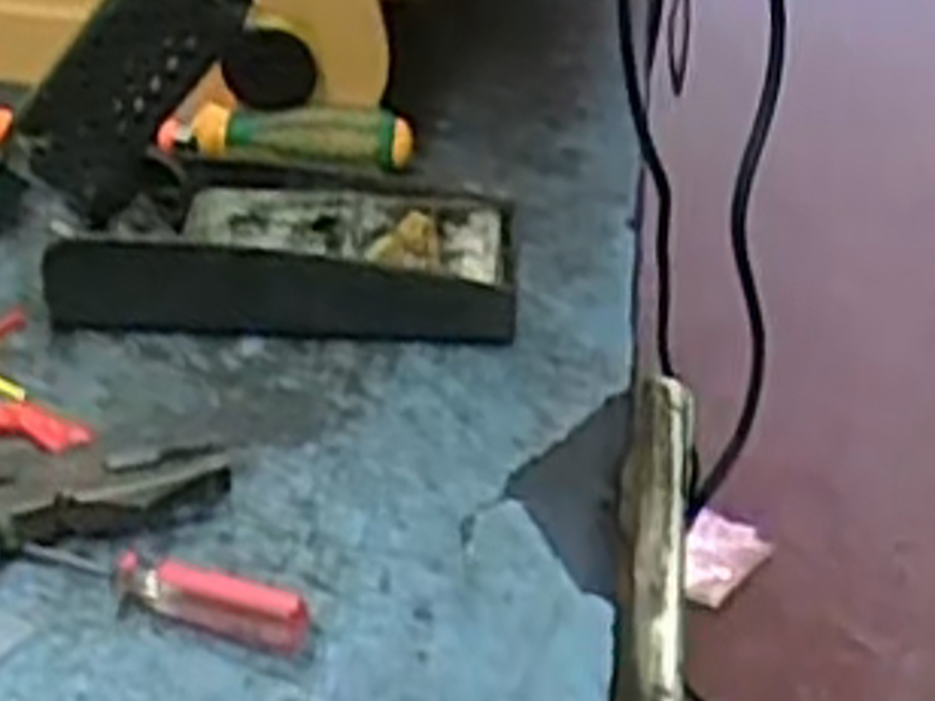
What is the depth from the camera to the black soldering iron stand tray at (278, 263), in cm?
62.3
